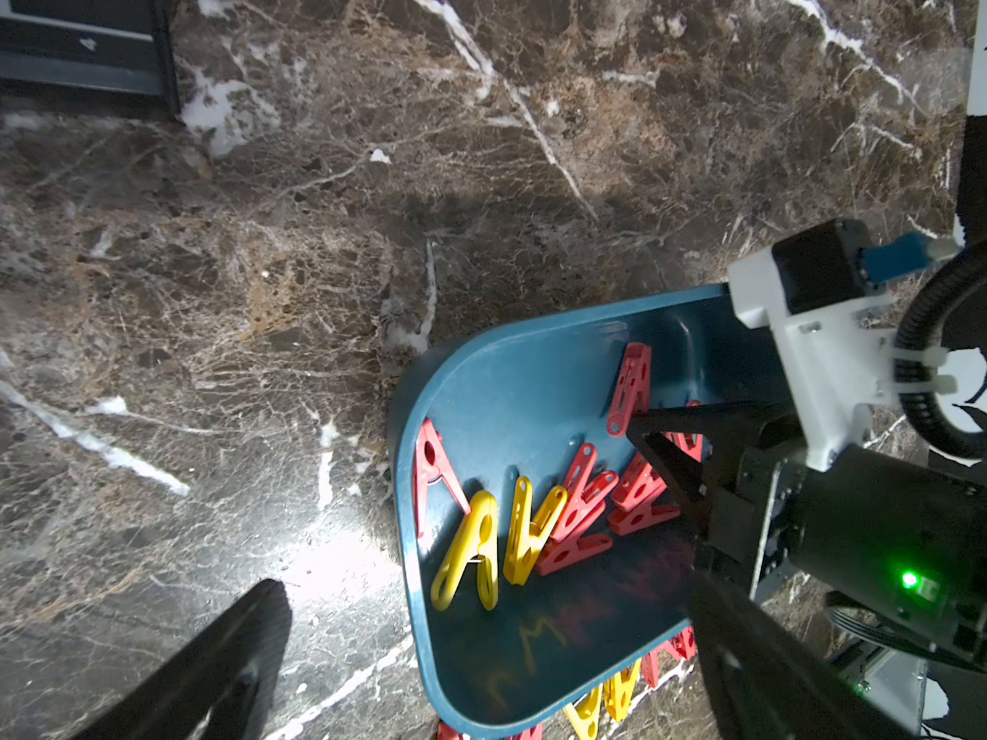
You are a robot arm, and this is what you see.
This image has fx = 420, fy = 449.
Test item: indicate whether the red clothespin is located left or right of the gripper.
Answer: Right
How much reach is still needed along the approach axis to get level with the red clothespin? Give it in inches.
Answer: 6.4 in
